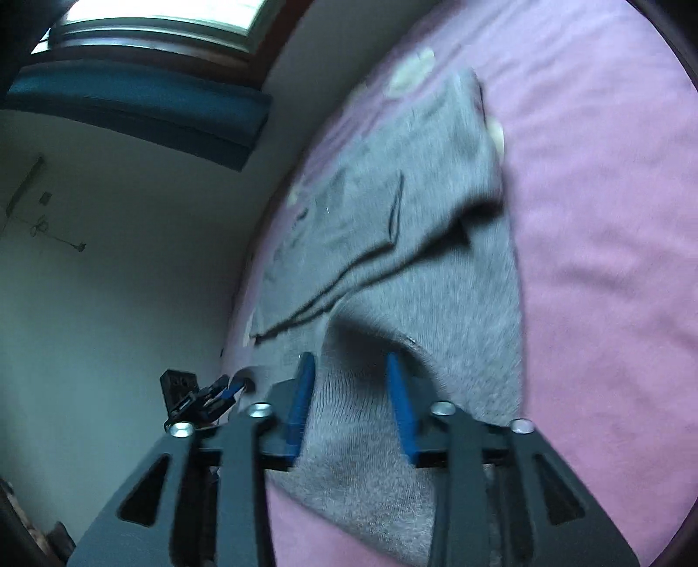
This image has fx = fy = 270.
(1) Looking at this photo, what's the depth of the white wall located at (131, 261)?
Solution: About 0.939 metres
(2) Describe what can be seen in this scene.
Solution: A partly folded grey knitted garment lies on a pink cloth with pale patches, in a room with a pale wall and a wood-framed window. The dark jaws of a gripper with blue inner pads reach in from the bottom of the view. Another dark gripper-like device is visible at the far side of the cloth.
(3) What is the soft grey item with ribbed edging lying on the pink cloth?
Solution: A knitted garment, like a sweater
